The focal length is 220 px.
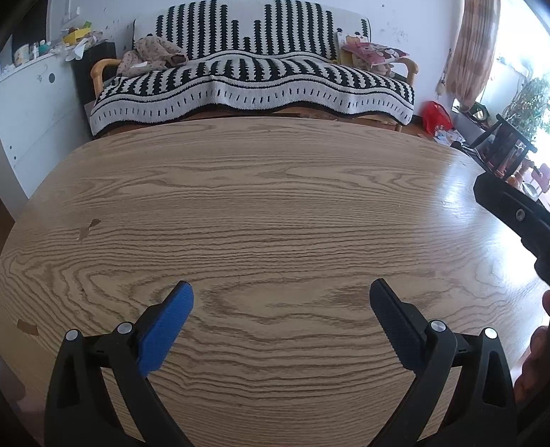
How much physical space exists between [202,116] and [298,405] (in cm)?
97.7

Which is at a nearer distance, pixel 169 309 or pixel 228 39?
pixel 169 309

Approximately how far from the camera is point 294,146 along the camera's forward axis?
0.344 meters

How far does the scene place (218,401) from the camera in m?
0.118

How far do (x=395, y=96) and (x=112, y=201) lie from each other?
122.2cm

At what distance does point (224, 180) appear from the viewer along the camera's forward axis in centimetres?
27.8

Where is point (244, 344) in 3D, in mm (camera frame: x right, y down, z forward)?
(-24, 94, 152)

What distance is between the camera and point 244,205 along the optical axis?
0.250 m

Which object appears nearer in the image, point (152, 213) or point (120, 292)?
point (120, 292)

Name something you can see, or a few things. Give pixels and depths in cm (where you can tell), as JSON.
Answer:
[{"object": "oval wooden table", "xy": [278, 210], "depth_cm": 24.7}, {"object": "small dark chip", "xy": [88, 228]}]

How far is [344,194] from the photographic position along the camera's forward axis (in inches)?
10.77

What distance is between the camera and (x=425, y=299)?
177 mm

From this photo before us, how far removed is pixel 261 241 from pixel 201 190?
108mm

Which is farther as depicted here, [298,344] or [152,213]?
[152,213]

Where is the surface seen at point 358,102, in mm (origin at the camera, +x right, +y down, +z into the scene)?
(396, -576, 874)

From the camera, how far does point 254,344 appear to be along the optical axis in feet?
0.498

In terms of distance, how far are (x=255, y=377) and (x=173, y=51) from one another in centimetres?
144.4

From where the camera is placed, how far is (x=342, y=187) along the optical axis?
11.09 inches
